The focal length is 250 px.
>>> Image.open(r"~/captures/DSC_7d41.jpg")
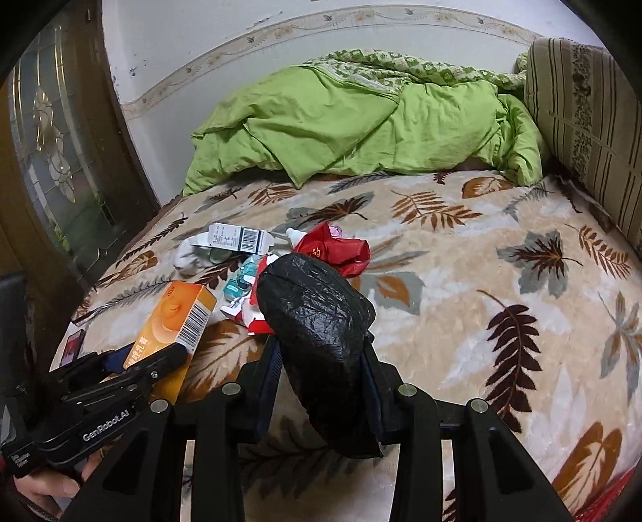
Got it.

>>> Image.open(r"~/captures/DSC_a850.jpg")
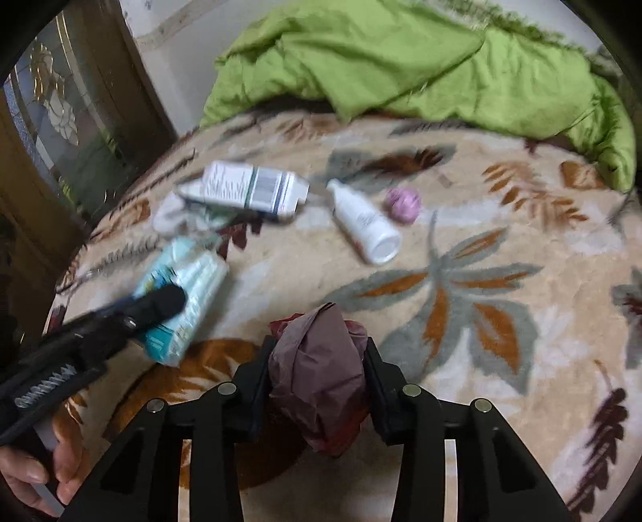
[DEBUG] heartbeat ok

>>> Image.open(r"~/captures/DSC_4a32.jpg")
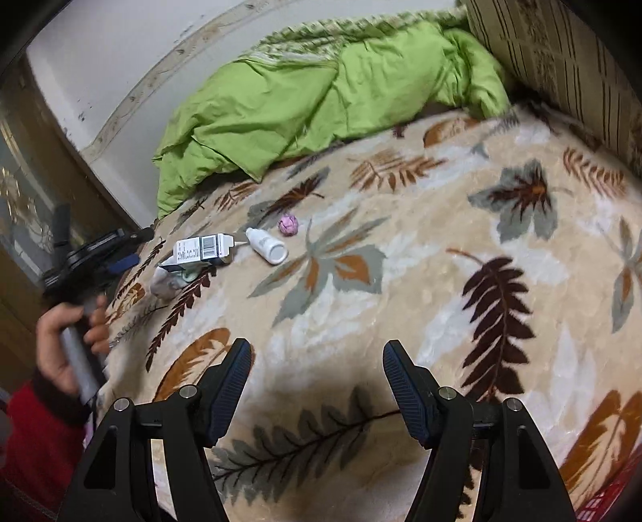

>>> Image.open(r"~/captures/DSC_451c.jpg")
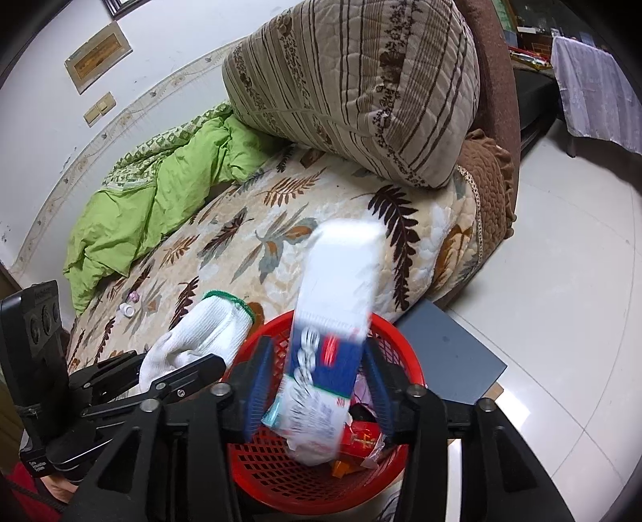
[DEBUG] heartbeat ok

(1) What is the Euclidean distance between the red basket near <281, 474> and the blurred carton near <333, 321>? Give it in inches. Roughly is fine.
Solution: approximately 9 inches
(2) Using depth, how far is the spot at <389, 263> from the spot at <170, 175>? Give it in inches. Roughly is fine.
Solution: approximately 32 inches
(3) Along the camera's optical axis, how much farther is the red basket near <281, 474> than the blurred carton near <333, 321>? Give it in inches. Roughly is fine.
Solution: approximately 4 inches
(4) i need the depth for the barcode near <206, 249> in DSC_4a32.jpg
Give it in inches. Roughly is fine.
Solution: approximately 13 inches
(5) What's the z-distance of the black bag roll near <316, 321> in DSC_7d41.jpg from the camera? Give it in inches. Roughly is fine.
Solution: approximately 4 inches
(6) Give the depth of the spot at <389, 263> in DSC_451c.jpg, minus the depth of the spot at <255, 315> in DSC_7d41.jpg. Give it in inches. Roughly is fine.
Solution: 4 inches
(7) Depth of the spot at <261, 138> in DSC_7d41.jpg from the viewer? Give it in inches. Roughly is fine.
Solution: approximately 21 inches
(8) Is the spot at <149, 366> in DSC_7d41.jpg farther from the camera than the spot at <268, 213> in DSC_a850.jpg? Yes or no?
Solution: no
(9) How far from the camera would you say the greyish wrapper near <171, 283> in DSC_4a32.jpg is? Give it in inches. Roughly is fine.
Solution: approximately 14 inches
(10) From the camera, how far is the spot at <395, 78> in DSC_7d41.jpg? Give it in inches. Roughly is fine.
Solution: approximately 19 inches
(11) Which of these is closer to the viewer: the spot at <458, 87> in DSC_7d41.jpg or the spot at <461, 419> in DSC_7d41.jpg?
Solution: the spot at <461, 419> in DSC_7d41.jpg
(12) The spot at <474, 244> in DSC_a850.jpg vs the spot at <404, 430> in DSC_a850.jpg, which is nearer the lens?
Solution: the spot at <404, 430> in DSC_a850.jpg
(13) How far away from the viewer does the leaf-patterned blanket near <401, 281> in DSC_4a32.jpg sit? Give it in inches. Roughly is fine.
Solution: approximately 8 inches
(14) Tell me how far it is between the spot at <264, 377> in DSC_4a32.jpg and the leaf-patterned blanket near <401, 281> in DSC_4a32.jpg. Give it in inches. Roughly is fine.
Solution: approximately 6 inches
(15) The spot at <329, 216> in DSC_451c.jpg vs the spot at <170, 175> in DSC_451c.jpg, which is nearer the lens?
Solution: the spot at <329, 216> in DSC_451c.jpg
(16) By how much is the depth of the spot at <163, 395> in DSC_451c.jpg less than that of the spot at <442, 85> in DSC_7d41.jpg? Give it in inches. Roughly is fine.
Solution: 16 inches
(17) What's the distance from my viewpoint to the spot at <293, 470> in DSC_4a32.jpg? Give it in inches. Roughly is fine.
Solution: approximately 5 inches
